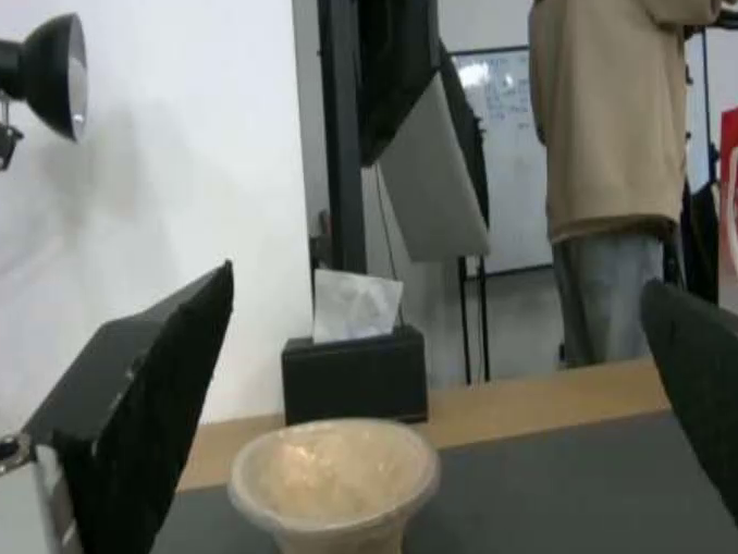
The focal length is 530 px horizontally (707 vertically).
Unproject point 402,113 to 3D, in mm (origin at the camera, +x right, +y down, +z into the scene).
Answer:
(67, -238, 1029)

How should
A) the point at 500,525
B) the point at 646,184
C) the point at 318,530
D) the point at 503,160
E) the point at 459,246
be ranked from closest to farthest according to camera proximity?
1. the point at 318,530
2. the point at 500,525
3. the point at 646,184
4. the point at 459,246
5. the point at 503,160

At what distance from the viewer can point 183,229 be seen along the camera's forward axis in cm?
87.6

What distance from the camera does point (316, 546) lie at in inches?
12.72

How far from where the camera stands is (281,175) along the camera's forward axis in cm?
88.8

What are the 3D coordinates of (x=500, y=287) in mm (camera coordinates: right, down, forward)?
(760, 47, 3005)

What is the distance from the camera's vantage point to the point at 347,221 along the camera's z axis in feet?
3.49

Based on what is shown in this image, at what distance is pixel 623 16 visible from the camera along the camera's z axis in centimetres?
127.2

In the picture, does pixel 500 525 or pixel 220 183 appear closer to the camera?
pixel 500 525

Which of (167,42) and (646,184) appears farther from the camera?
(646,184)

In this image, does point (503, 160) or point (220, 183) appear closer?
point (220, 183)

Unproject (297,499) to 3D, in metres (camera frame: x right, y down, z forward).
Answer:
(-0.060, 0.143, 0.451)

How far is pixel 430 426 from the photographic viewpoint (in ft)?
2.33

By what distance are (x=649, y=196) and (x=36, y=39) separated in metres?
1.27

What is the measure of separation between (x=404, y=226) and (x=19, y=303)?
155.3 cm

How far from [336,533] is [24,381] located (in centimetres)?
76.4

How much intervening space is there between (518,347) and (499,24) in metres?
1.42

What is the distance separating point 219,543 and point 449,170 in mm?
1549

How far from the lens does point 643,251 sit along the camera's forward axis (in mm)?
1308

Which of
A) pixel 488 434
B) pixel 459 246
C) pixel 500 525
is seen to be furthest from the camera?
pixel 459 246

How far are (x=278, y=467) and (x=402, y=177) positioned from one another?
1.72m

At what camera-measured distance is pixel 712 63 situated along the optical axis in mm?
2995

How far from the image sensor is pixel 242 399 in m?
0.89
